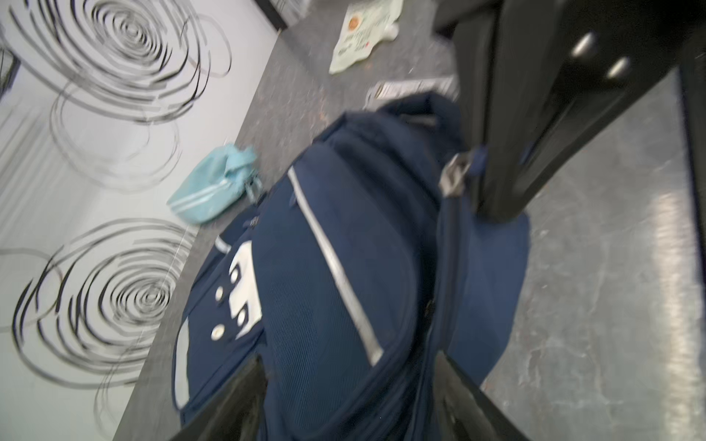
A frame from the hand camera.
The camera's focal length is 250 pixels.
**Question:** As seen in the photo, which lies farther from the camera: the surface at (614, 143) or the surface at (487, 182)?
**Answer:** surface at (614, 143)

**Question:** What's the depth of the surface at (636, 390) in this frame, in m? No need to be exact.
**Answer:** 0.16

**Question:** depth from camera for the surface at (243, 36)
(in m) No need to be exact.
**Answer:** 0.67

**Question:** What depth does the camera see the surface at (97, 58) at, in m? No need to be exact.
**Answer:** 0.45

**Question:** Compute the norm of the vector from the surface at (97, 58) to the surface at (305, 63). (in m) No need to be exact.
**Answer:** 0.38

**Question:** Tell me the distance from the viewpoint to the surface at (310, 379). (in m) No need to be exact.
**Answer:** 0.18

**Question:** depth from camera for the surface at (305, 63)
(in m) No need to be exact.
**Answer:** 0.56

